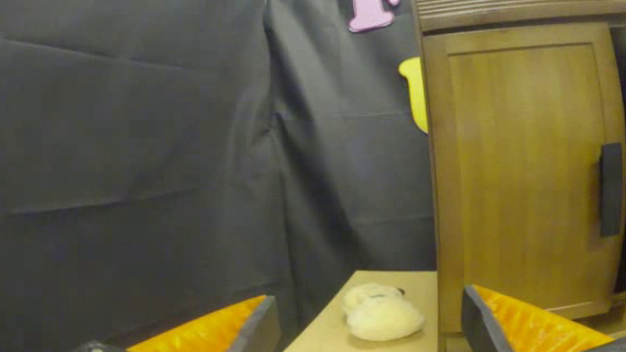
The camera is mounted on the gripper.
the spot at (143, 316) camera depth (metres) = 0.91
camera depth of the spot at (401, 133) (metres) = 1.27
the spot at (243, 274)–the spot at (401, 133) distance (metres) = 0.84
